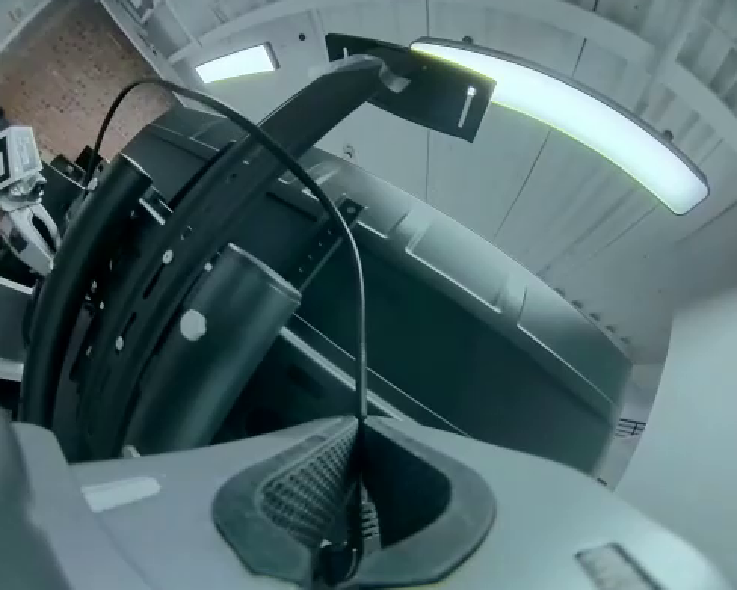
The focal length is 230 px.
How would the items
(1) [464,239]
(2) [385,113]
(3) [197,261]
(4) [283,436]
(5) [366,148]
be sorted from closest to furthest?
(4) [283,436]
(3) [197,261]
(1) [464,239]
(2) [385,113]
(5) [366,148]

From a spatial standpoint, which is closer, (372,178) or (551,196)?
(372,178)

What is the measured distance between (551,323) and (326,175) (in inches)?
14.85

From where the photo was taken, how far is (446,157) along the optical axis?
146.8cm

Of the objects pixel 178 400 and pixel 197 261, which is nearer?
pixel 178 400

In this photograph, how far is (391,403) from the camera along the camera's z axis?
154 mm

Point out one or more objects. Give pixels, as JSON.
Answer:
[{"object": "thin black cable", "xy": [361, 350]}]

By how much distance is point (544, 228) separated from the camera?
1.405 meters

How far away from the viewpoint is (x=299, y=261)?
203 millimetres

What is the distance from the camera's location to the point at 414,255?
10.46 inches

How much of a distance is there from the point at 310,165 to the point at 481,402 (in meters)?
0.385

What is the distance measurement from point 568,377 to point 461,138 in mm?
358

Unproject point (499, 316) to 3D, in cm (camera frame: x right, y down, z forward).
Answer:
(15.7, 2.4, 25.0)

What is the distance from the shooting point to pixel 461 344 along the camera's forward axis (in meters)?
0.227

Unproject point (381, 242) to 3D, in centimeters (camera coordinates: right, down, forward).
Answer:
(1.5, -6.2, 26.4)

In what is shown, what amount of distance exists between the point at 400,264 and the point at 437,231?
0.084 meters

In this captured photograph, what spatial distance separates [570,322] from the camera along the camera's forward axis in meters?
0.268

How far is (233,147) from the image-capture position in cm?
16.8
